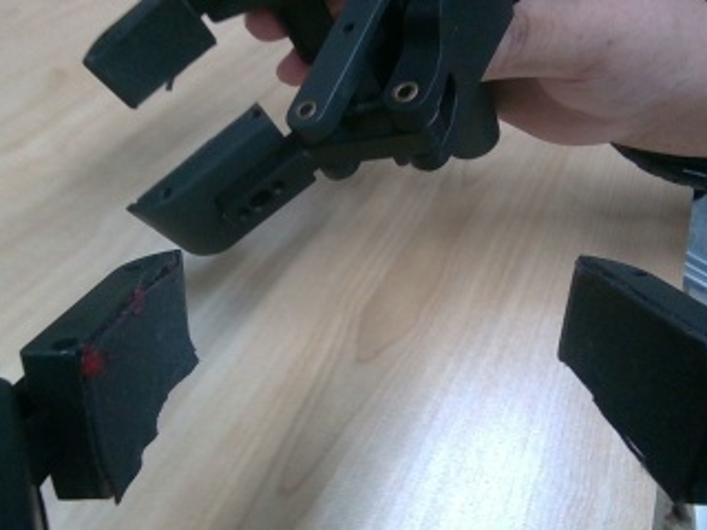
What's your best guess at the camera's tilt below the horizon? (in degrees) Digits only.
53
